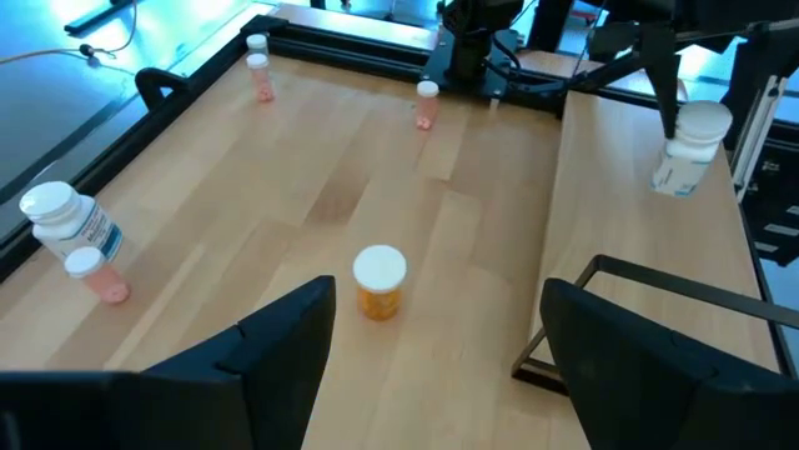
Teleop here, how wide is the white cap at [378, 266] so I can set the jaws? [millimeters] Just about 44 mm.
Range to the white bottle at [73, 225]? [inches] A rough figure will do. Depth: 14 in.
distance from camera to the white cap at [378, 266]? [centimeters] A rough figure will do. 34 cm.
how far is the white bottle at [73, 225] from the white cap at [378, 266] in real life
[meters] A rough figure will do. It's about 0.28 m.
